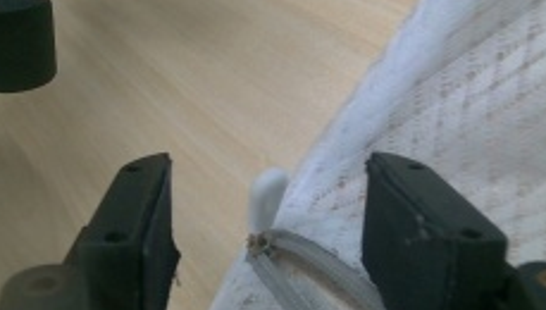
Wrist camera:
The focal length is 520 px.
### Nearer to camera: point (x=151, y=129), or point (x=439, y=101)?
I'd say point (x=439, y=101).

### Is point (x=115, y=268) or point (x=478, y=129) the nearer one?
That would be point (x=115, y=268).

### How far from the camera would you say point (x=478, y=65) is?
Estimated at 13.0 cm.

### Need to know the nearer one: point (x=222, y=25) or point (x=473, y=184).
Point (x=473, y=184), it seems.

